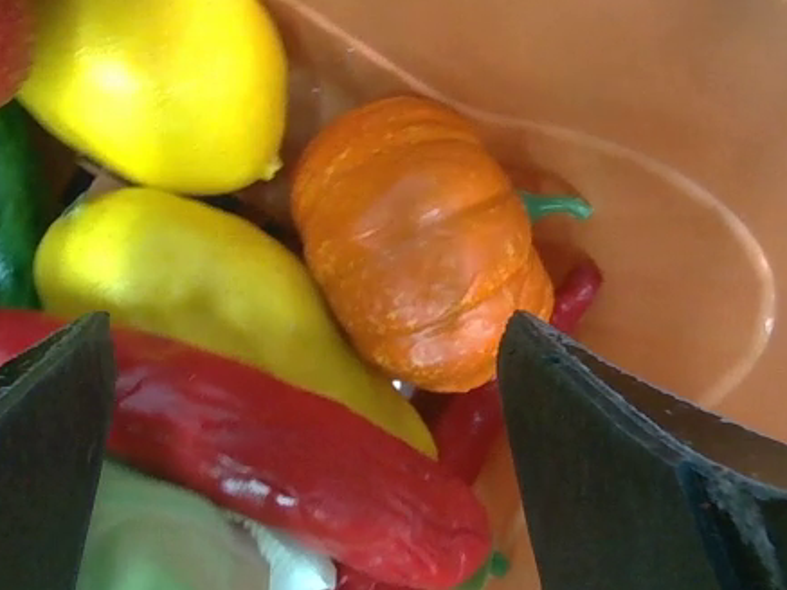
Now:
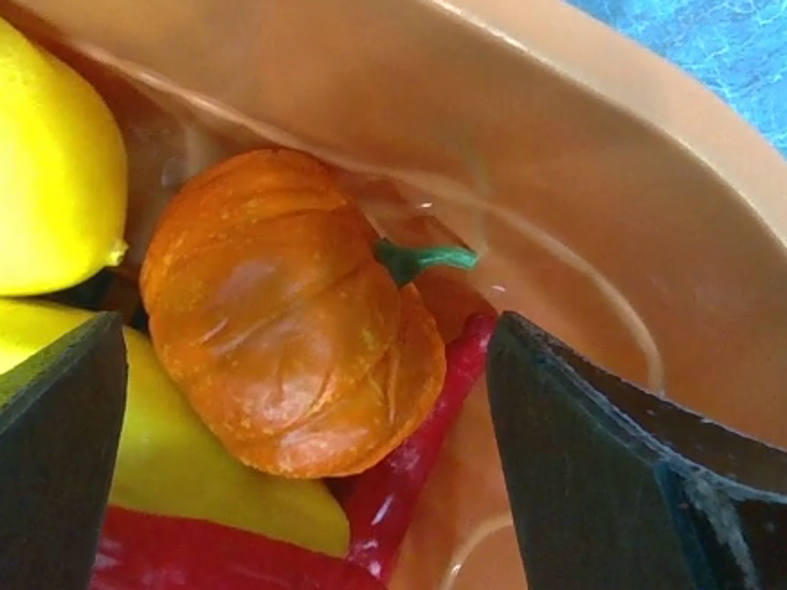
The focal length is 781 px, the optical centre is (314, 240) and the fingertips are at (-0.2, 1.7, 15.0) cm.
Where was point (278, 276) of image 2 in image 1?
[439, 188]
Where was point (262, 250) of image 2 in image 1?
[426, 164]
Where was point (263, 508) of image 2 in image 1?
[379, 403]
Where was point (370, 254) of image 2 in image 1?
[509, 187]
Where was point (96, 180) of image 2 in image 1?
[270, 98]
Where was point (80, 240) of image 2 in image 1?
[245, 149]
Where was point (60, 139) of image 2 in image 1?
[252, 52]
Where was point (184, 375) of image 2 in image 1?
[336, 270]
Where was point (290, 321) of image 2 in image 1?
[444, 228]
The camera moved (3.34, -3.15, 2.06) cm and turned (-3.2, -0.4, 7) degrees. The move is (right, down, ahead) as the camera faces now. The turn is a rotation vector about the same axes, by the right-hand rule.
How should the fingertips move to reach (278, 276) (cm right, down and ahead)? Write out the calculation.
Match in image 1: (439, 188)
Lens distortion: small
Corrected for the turn = (439, 188) rotated by (3.2, 0.4, -7) degrees = (435, 129)
Parallax in x = 435 − 278 = 157 px
Pixels from centre = 435 − 314 = 121 px
Depth = (focal length × move right − pixels from centre × move ahead) / parallax = (781 × 3.34 − 121 × 2.06) / 157 = (2608.54 − 249.26) / 157 = 2359.28 / 157 = 15.0 cm
Right of the camera = (x − centre x) × depth / focal length = (278 − 314) × 15.0 / 781 = -0.7 cm
Down from the camera = (y − centre y) × depth / focal length = (276 − 240) × 15.0 / 781 = 0.7 cm
From the fingertips = (right, down, depth) − fingertips = (-0.7, 0.7, 15.0) − (-0.2, 1.7, 15.0) = (-0.5, -1.0, 0.0) cm
Between the fingers? maybe
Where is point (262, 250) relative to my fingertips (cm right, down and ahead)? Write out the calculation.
Match in image 1: (426, 164)
Lens distortion: small
Corrected for the turn = (426, 164) rotated by (3.2, 0.4, -7) degrees = (420, 106)
Parallax in x = 420 − 262 = 158 px
Pixels from centre = 420 − 314 = 106 px
Depth = (focal length × move right − pixels from centre × move ahead) / parallax = (781 × 3.34 − 106 × 2.06) / 158 = (2608.54 − 218.36) / 158 = 2390.18 / 158 = 15.1 cm
Right of the camera = (x − centre x) × depth / focal length = (262 − 314) × 15.1 / 781 = -1.0 cm
Down from the camera = (y − centre y) × depth / focal length = (250 − 240) × 15.1 / 781 = 0.2 cm
From the fingertips = (right, down, depth) − fingertips = (-1.0, 0.2, 15.1) − (-0.2, 1.7, 15.0) = (-0.8, -1.5, 0.1) cm
Between the fingers? maybe
